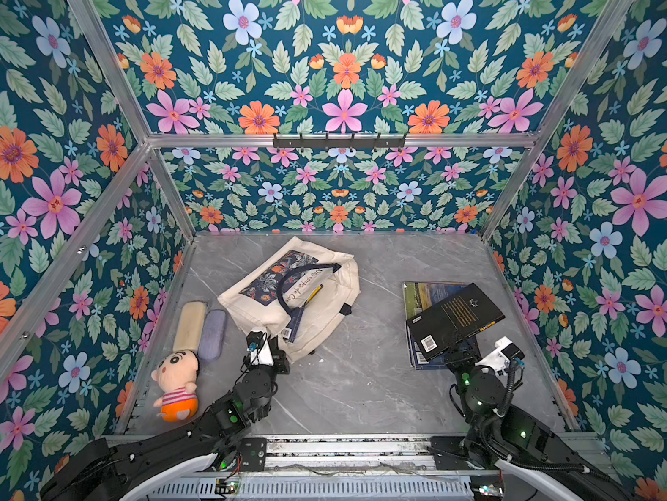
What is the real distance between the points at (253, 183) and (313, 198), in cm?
22.1
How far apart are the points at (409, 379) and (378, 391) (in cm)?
9.5
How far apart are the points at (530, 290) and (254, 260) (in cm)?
95.4
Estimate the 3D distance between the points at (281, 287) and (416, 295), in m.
0.435
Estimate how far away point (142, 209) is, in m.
0.964
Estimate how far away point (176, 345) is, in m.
0.890
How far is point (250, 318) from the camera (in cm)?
81.6
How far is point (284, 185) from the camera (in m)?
1.096
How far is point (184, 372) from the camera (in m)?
0.813
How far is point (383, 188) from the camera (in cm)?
110.5
